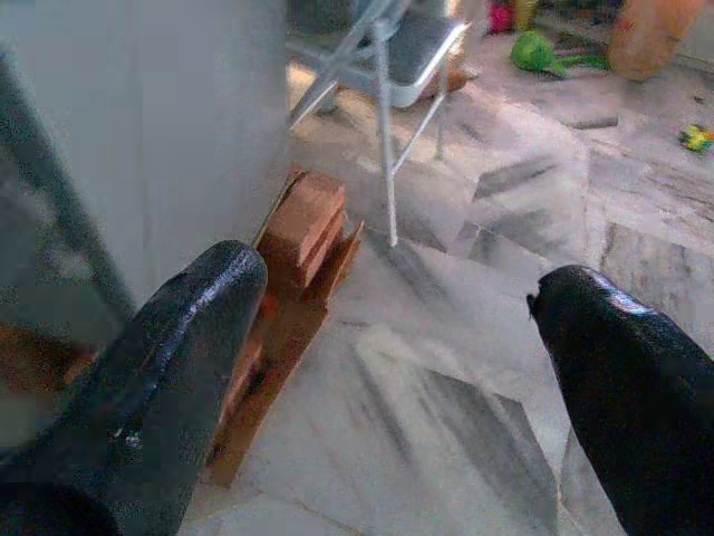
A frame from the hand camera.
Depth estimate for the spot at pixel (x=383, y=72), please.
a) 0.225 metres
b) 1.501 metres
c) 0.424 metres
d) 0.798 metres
d) 0.798 metres

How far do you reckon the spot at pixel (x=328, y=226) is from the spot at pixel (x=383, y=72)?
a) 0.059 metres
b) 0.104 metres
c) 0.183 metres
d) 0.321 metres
d) 0.321 metres

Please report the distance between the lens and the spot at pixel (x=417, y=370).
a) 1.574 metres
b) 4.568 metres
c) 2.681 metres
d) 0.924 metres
d) 0.924 metres

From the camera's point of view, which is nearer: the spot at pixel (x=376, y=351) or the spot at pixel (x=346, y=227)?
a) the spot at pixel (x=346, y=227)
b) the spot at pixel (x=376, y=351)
b) the spot at pixel (x=376, y=351)

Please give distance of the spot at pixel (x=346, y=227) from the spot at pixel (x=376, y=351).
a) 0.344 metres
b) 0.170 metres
a) 0.344 metres

